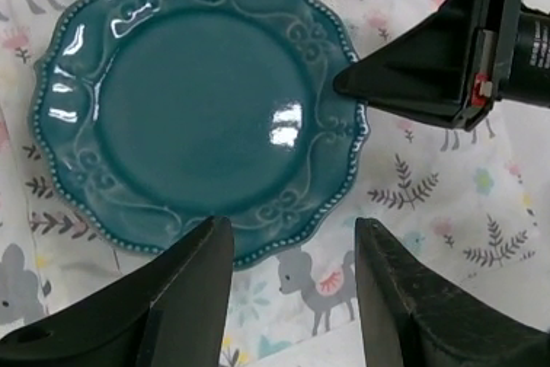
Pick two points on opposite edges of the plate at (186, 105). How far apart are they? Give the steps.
Physical size ≈ 19.7 cm
Opposite edges: (39, 80), (366, 131)
Size in pixels = √((366 - 39)² + (131 - 80)²) = 331 px
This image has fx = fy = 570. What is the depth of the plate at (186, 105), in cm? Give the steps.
Depth = focal length × physical size / size in pixels = 570 × 19.7 / 331 = 33.9 cm
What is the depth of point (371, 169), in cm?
48.4
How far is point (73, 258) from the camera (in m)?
0.376
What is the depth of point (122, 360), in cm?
6.6
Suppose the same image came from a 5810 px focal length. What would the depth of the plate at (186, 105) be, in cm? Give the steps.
Depth = focal length × physical size / size in pixels = 5810 × 19.7 / 331 = 345.8 cm
